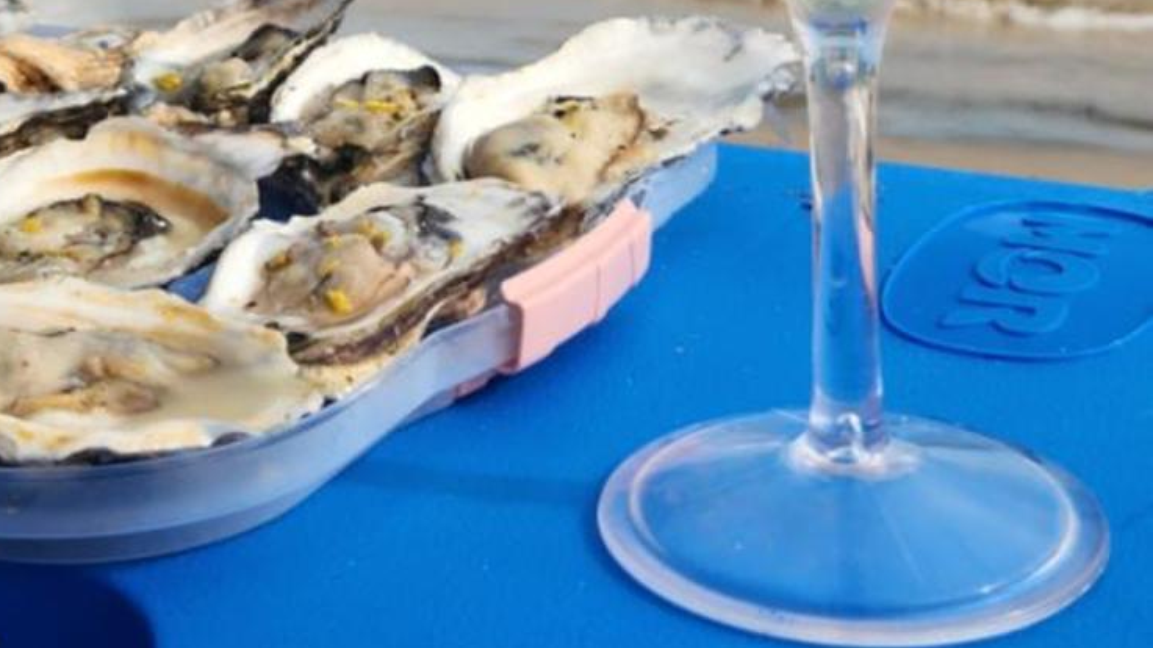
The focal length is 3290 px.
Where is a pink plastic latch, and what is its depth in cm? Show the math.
Pixel: (578, 282)
Edges: (512, 360), (643, 216)
Span in the image = √((643 - 512)² + (360 - 216)²) = 195 px
Real span ≈ 2.9 cm
Depth = focal length × real span / span in the image = 3290 × 2.9 / 195 = 48.9 cm
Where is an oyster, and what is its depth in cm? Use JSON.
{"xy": [33, 373], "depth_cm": 43.2}
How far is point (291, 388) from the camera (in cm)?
41.9
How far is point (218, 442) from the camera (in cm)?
40.9
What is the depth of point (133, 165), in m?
0.51
